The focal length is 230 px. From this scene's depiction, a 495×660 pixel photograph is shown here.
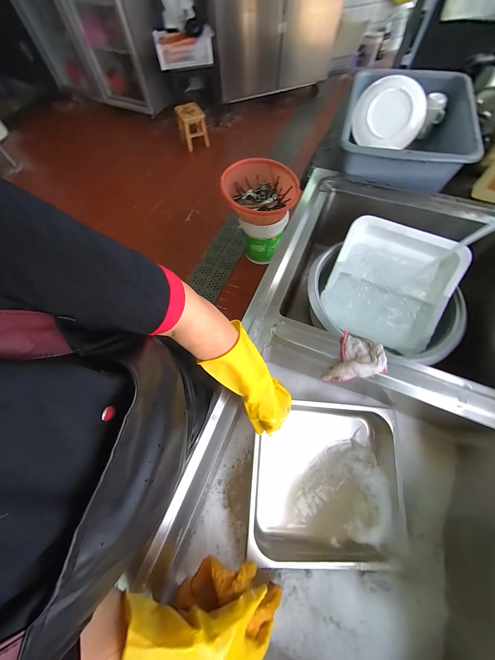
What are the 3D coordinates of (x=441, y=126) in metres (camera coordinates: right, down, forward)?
(0.722, -0.760, 0.841)

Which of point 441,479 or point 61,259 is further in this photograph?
point 441,479

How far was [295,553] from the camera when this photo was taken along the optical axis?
1.555ft

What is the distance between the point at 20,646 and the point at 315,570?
51.5 centimetres

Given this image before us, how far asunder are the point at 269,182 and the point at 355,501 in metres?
1.526

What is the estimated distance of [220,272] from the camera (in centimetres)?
159.7

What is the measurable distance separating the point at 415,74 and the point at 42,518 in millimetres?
1455

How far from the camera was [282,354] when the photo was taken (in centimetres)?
51.9

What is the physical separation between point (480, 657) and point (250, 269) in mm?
1589

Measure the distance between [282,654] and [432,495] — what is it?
0.442 m

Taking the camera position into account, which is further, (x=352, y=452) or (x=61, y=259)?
(x=352, y=452)

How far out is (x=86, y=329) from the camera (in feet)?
0.624

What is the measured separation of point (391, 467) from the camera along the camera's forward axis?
21.55 inches

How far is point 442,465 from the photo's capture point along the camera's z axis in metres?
0.552

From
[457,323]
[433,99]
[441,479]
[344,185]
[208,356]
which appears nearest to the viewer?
[208,356]

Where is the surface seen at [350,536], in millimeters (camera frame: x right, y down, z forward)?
(230, 461, 504)

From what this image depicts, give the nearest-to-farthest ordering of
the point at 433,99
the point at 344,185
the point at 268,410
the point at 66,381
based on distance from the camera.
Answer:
the point at 66,381
the point at 268,410
the point at 344,185
the point at 433,99

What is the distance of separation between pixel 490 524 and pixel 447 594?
0.163 meters

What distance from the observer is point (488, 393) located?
17.58 inches

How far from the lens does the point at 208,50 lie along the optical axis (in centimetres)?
182.9

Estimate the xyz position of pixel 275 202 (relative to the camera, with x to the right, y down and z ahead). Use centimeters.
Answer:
(15.5, -70.6, 124.5)

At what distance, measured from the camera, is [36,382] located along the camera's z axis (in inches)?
5.22

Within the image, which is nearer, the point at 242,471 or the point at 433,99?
the point at 242,471
